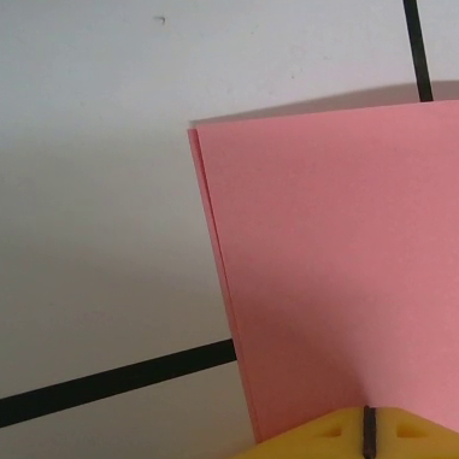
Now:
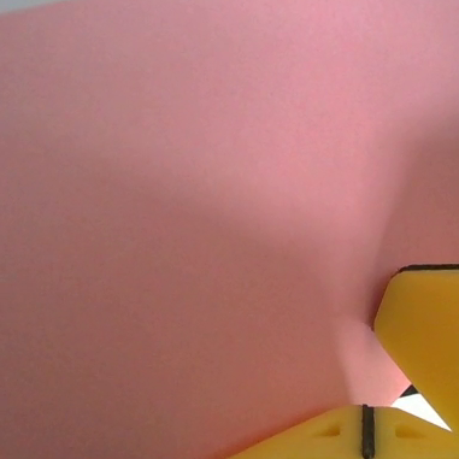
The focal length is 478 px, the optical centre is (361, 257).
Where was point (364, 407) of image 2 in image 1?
on the gripper
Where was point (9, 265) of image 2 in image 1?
out of view
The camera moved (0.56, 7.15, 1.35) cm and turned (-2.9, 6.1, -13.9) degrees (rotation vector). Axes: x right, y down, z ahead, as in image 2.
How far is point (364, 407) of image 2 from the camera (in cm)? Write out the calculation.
In image 1: it moves with the camera, so can't triangulate
Depth ≈ 8.9 cm
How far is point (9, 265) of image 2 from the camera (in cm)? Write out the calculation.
In image 1: out of view, so can't triangulate
Depth ≈ 6.4 cm
